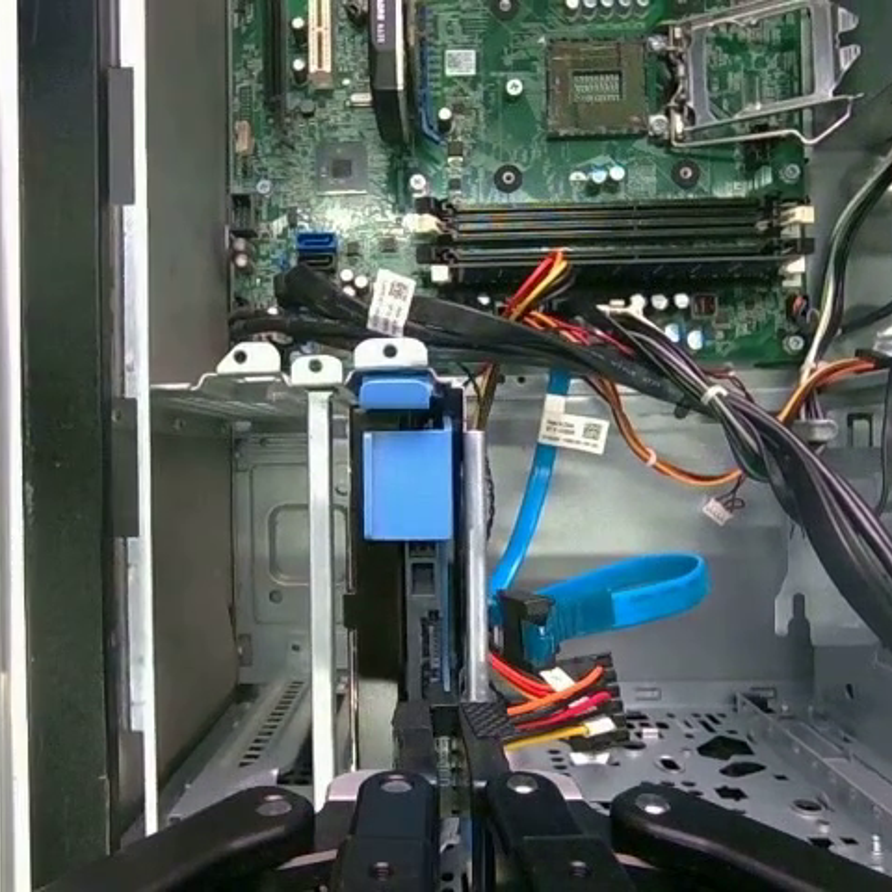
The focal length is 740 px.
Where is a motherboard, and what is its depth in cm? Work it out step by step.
Pixel: (443, 144)
Edges: (233, 182), (805, 182)
Size in pixels = 805 - 233 = 572 px
Physical size ≈ 24.4 cm
Depth = focal length × physical size / size in pixels = 740 × 24.4 / 572 = 31.6 cm
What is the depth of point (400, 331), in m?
0.248
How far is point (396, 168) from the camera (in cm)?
31.7
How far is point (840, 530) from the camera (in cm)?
20.9
